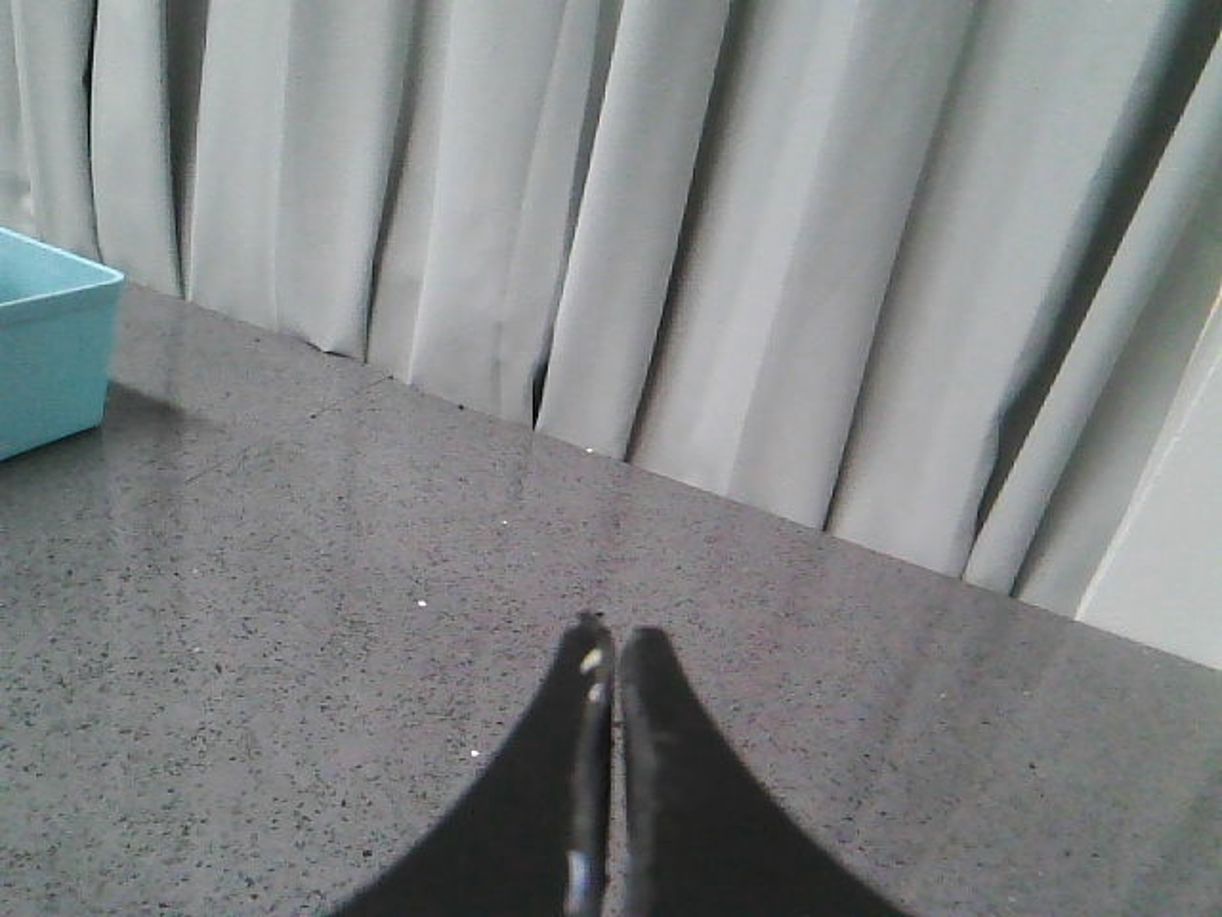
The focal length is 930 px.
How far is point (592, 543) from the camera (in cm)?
62.7
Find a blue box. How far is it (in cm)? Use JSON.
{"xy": [58, 297], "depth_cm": 53.8}
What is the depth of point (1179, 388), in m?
0.63
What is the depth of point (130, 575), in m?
0.49
